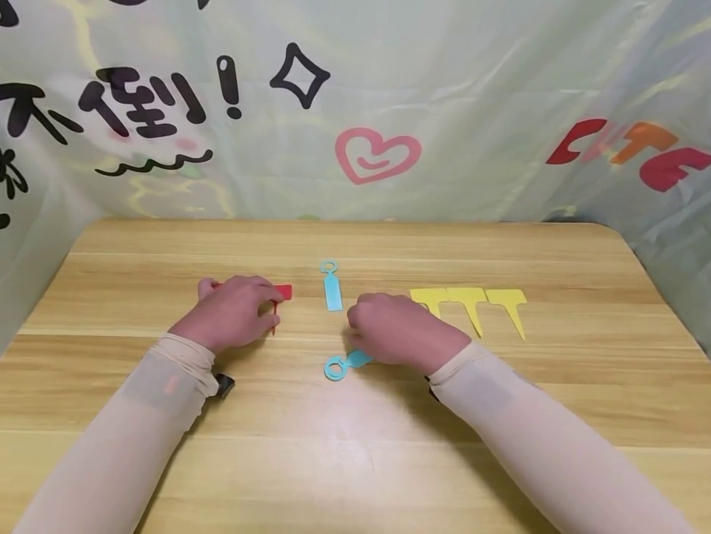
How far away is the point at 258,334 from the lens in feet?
1.498

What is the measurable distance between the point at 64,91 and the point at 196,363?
15.98 inches

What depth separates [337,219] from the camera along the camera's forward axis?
2.166 ft

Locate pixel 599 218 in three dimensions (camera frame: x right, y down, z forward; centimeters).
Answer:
(46.6, -10.3, 71.6)

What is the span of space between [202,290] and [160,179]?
0.769 feet

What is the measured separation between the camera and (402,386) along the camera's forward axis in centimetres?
47.1

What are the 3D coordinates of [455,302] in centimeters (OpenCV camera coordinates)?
(15.5, 6.1, 56.2)

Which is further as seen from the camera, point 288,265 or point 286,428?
point 288,265

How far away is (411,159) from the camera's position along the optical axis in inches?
20.53

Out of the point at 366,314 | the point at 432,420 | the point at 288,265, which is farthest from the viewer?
the point at 288,265

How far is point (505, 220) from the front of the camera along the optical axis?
686 mm

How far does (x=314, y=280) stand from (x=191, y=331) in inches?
9.15

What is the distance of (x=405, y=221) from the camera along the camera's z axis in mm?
670

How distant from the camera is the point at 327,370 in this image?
1.553ft

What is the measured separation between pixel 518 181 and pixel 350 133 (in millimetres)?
300

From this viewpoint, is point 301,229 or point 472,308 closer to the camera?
point 472,308

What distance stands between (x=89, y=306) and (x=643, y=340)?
835 mm

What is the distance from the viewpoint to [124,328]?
48.4 cm

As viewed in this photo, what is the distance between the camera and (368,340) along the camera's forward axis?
40.8 centimetres

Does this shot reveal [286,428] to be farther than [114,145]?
No

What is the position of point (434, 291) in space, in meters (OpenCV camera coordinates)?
(0.127, 0.044, 0.575)

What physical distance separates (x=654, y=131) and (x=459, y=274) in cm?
34.5

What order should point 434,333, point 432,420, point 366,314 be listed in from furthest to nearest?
1. point 432,420
2. point 366,314
3. point 434,333
